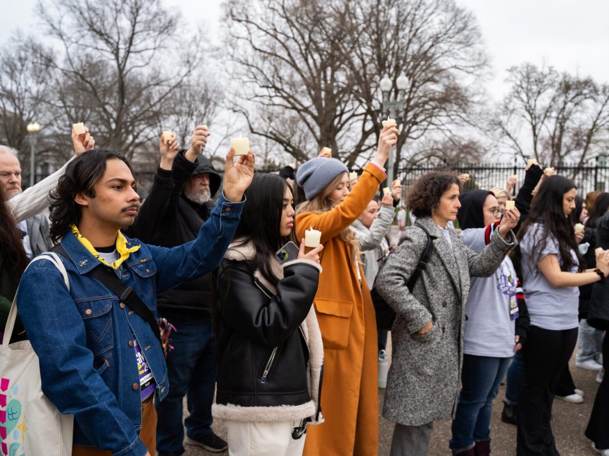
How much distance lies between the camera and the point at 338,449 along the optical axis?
2.88 m

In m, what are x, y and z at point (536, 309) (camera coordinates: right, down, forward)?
(1.66, 0.58, 3.48)

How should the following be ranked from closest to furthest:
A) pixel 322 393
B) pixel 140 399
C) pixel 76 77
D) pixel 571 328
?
pixel 140 399, pixel 322 393, pixel 571 328, pixel 76 77

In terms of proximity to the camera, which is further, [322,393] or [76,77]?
[76,77]

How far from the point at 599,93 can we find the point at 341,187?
95.0ft

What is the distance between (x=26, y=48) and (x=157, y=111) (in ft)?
22.9

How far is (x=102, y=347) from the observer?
1790mm

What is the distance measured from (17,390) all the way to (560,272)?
3.29 meters

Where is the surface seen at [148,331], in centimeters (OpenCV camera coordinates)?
(-61, 41, 196)

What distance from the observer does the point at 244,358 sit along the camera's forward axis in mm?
2197

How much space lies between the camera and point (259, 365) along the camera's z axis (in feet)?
7.18

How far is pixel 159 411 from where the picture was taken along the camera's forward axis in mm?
3393

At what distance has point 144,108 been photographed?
2595cm

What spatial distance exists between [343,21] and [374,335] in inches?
807

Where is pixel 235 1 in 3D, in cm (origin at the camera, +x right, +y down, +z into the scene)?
(-317, -1052, 2297)

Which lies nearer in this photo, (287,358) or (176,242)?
(287,358)

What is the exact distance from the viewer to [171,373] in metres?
3.36

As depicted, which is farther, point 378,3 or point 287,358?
point 378,3

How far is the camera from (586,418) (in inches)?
174

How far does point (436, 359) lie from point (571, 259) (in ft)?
4.37

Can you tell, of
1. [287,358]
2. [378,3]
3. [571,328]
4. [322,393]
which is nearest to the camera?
[287,358]

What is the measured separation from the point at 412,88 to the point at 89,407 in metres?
22.6

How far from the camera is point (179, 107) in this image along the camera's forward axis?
83.6 feet
